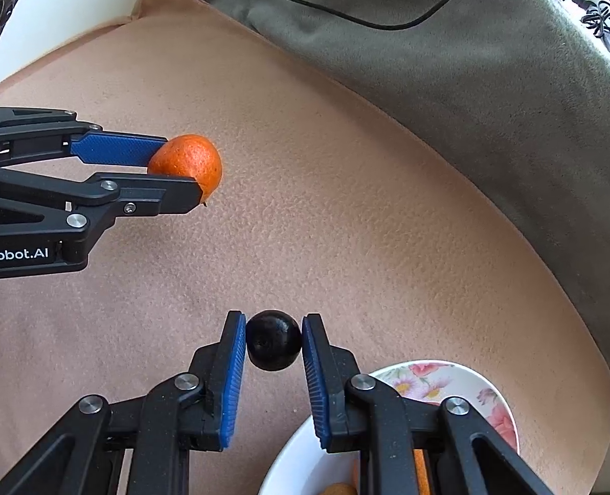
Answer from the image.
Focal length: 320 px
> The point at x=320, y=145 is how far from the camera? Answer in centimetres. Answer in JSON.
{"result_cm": 24.8}
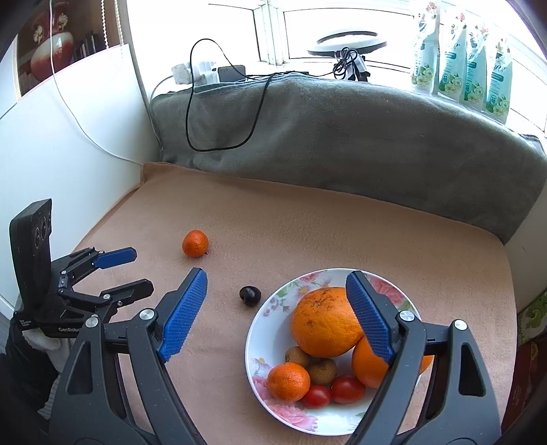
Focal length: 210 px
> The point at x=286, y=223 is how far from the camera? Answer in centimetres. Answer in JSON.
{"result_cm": 32.2}
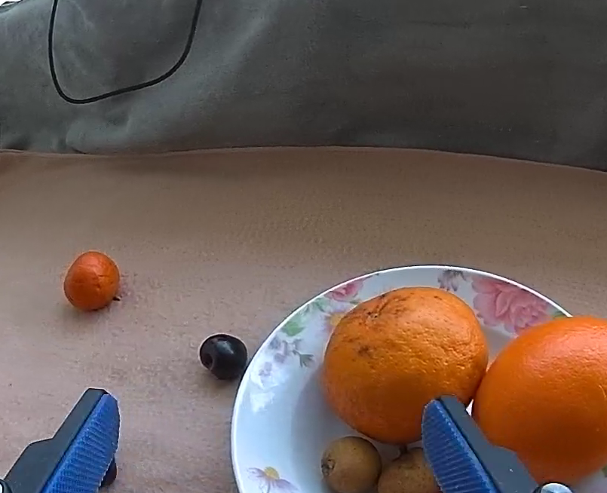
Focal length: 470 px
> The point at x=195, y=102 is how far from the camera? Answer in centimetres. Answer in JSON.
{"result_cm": 36.5}
